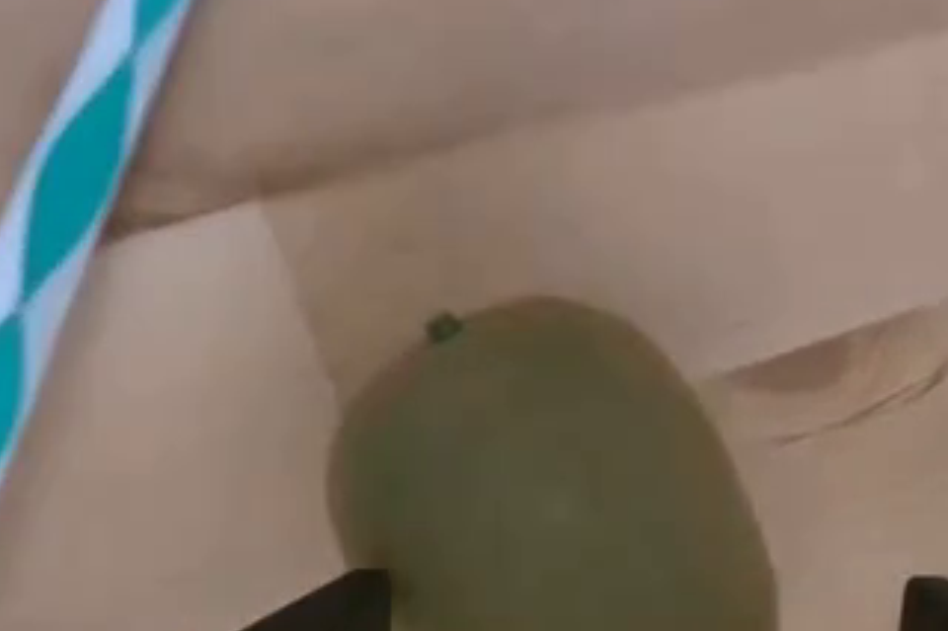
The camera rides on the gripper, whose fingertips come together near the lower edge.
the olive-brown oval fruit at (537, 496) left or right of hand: left
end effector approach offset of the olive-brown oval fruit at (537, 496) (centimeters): 2.1
